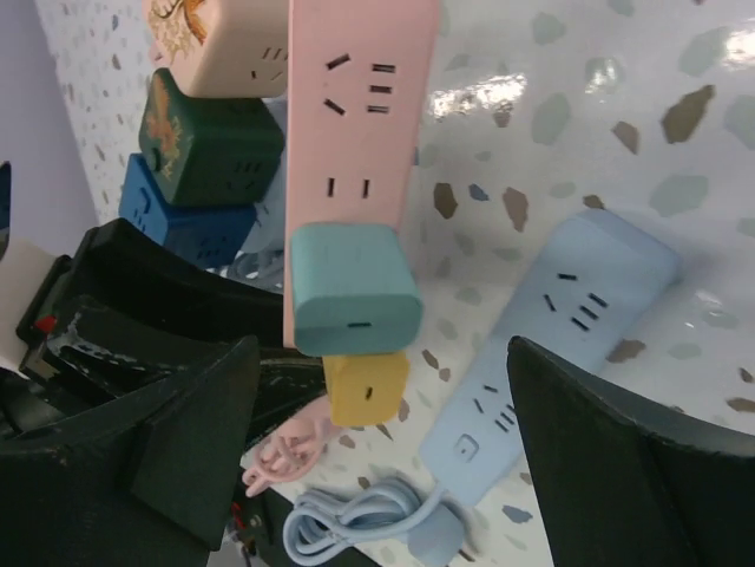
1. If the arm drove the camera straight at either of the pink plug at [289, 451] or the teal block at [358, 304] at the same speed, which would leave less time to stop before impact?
the teal block
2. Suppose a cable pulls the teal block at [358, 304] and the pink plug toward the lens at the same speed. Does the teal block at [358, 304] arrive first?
yes
